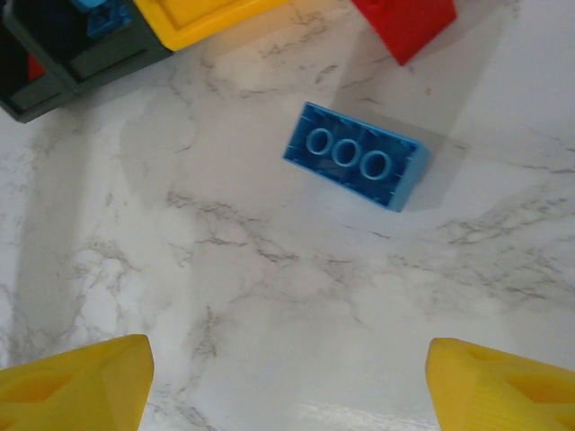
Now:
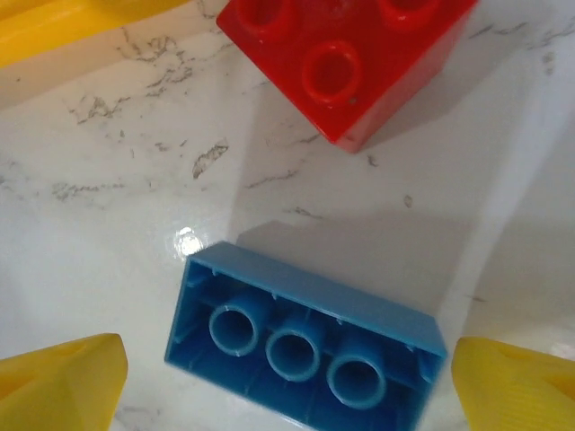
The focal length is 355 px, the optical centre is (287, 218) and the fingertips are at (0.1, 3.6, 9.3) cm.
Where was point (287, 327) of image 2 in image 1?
[346, 138]
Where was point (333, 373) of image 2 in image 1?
[364, 162]
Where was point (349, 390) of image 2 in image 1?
[371, 170]
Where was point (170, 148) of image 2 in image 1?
[306, 68]
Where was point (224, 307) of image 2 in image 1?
[317, 129]
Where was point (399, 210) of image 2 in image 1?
[422, 97]
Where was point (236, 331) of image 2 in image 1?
[321, 143]
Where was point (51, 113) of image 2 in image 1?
[249, 53]
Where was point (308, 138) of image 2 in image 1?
[379, 59]
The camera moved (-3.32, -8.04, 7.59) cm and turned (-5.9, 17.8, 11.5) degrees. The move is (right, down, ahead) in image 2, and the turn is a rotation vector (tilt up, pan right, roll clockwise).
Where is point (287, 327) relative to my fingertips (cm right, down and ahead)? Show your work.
Match in image 1: (346, 138)
Lens distortion: small
Without the rotation = (346, 138) rotated by (5.9, -17.8, -11.5) degrees = (214, 99)
Disparity in y = 99 − 327 = -228 px
Pixels from centre = 99 − 218 = -119 px
Depth = (focal length × move down − pixels from centre × move ahead) ÷ disparity = (355 × (-8.04) − (-119) × 7.59) ÷ (-228) = (-2854.2 − (-903.21)) ÷ (-228) = -1950.99 ÷ (-228) = 8.6 cm
Right of the camera = (x − centre x) × depth ÷ focal length = (287 − 287) × 8.6 ÷ 355 = 0.0 cm
Down from the camera = (y − centre y) × depth ÷ focal length = (327 − 218) × 8.6 ÷ 355 = 2.6 cm
From the fingertips = (right, down, depth) − fingertips = (0.0, 2.6, 8.6) − (0.1, 3.6, 9.3) = (-0.1, -1.0, -0.7) cm
Between the fingers? maybe
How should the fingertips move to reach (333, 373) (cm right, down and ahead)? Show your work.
Match in image 1: (364, 162)
Lens distortion: small
Without the rotation = (364, 162) rotated by (5.9, -17.8, -11.5) degrees = (237, 121)
Disparity in y = 121 − 373 = -252 px
Pixels from centre = 121 − 218 = -97 px
Depth = (focal length × move down − pixels from centre × move ahead) ÷ disparity = (355 × (-8.04) − (-97) × 7.59) ÷ (-252) = (-2854.2 − (-736.23)) ÷ (-252) = -2117.97 ÷ (-252) = 8.4 cm
Right of the camera = (x − centre x) × depth ÷ focal length = (333 − 287) × 8.4 ÷ 355 = 1.1 cm
Down from the camera = (y − centre y) × depth ÷ focal length = (373 − 218) × 8.4 ÷ 355 = 3.7 cm
From the fingertips = (right, down, depth) − fingertips = (1.1, 3.7, 8.4) − (0.1, 3.6, 9.3) = (1.0, 0.1, -0.9) cm
Between the fingers? yes
